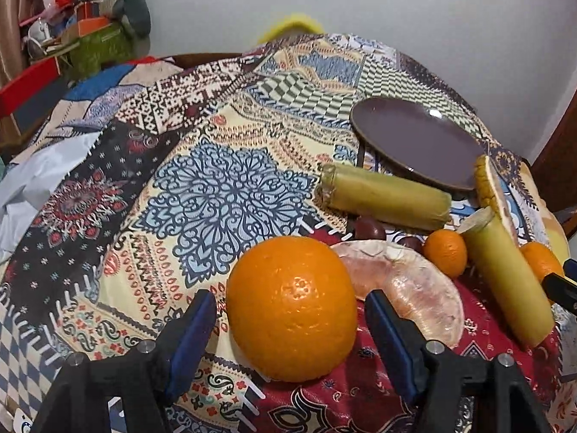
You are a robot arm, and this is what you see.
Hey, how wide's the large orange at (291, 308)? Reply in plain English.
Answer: About 5.3 cm.
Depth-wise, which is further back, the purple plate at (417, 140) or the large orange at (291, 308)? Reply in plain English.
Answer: The purple plate, I'd say.
